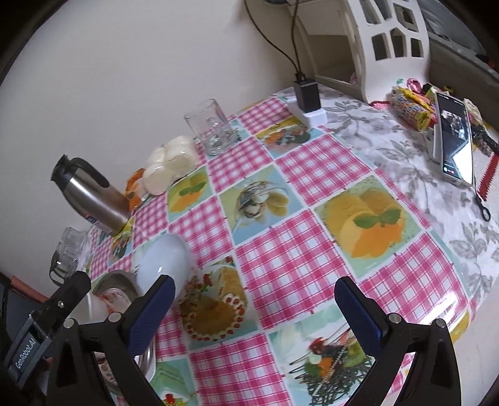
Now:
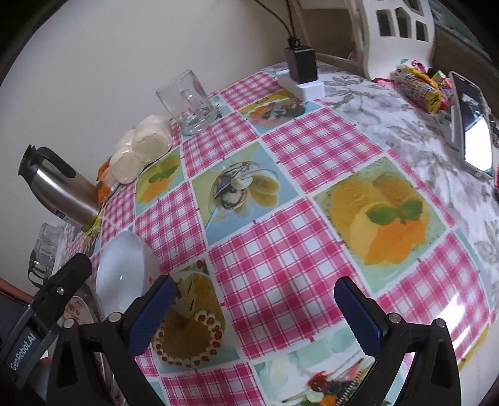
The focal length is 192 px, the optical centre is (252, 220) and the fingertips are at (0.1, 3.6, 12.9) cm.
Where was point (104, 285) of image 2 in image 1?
[144, 276]
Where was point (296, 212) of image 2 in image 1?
[301, 220]
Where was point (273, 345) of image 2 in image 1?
[283, 317]
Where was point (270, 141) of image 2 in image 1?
[282, 164]
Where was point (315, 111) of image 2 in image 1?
[318, 138]
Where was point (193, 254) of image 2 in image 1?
[223, 251]
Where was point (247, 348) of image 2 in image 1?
[263, 320]
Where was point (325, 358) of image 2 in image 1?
[322, 327]
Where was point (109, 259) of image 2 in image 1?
[150, 254]
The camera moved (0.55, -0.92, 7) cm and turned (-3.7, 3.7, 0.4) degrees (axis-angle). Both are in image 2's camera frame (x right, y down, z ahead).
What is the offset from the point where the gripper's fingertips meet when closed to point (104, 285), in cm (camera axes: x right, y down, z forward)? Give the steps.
Same point in image 1: (144, 276)
Lens distortion: too large to triangulate
Depth by eye ≈ 18.4 cm
Right of the camera ≈ -19.4 cm
Down from the camera ≈ 8.5 cm
Offset = (right, down, depth) - fingertips = (-19.4, 8.5, 18.4) - (0.1, 3.6, 12.9) = (-19.5, 4.9, 5.5) cm
Would closing now pinch that exact spot? no
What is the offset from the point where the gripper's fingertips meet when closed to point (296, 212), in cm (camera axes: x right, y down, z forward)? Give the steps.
Same point in image 1: (301, 220)
Lens distortion: small
Without the rotation = (301, 220) rotated by (3.7, -3.7, -0.4) degrees = (288, 207)
Parallax in x = 288 - 296 = -8 px, too small to triangulate
Depth by eye ≈ 19.2 cm
Right of the camera = (x - centre x) * depth / focal length = (296 - 252) * 19.2 / 192 = 4.4 cm
Down from the camera = (y - centre y) * depth / focal length = (212 - 220) * 19.2 / 192 = -0.8 cm
Offset = (right, down, depth) - fingertips = (4.4, -0.8, 19.2) - (0.1, 3.6, 12.9) = (4.3, -4.4, 6.3) cm
Would closing now pinch that exact spot? no
